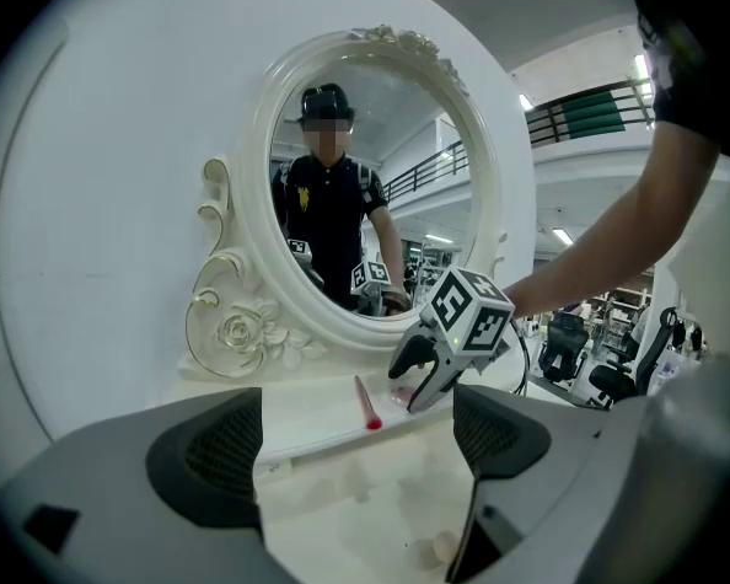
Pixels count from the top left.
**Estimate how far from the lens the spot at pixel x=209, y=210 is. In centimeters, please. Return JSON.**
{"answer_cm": 18.5}

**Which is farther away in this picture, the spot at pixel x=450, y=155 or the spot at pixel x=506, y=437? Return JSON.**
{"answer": "spot at pixel x=450, y=155"}

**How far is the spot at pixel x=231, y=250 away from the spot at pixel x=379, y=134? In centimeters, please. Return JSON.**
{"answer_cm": 560.2}

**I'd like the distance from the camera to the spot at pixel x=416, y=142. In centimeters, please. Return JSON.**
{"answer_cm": 407.1}

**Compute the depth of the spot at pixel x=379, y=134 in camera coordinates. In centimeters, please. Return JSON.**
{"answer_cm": 403.7}

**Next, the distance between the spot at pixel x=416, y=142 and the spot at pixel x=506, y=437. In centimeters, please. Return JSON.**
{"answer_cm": 581.6}

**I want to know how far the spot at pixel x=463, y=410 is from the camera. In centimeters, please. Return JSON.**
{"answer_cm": 9.2}

